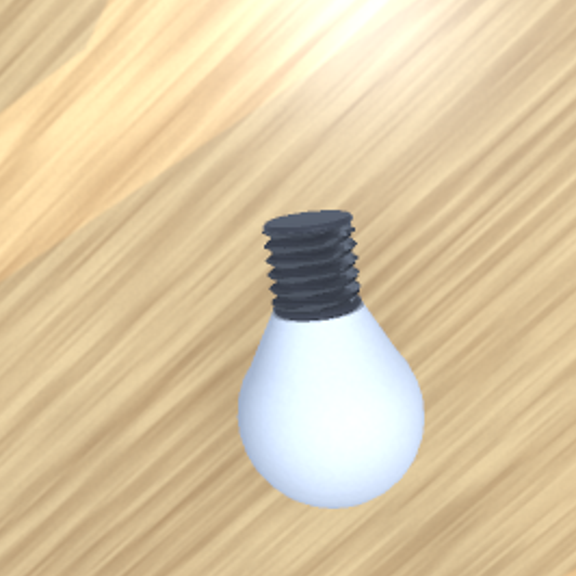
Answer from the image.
- Where along the depth axis is pixel 213,191, counting from the camera in millimetres? Return JSON.
- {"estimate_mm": 142}
- Distance of the bulb at pixel 325,375 from the lens in millimetres? Return JSON.
- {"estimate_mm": 125}
- Quick check: how far is the bulb at pixel 325,375 from pixel 321,496 in millimetres? Return JSON.
- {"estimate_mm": 19}
- how far away is pixel 27,460 from the camera in this shot
(in millimetres) Return JSON.
- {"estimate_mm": 148}
- Under 90 mm from the camera, pixel 187,228? Return JSON.
- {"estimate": false}
- Which has the lower depth value, pixel 31,525 or pixel 321,496? Return JSON.
- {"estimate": "pixel 321,496"}
- How far does pixel 427,118 lie from the point of view of this shot in millimetres? Return JSON.
- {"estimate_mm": 144}
- Any idea how far pixel 31,525 is from pixel 213,191 in millimetres? Return JSON.
- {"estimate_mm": 68}
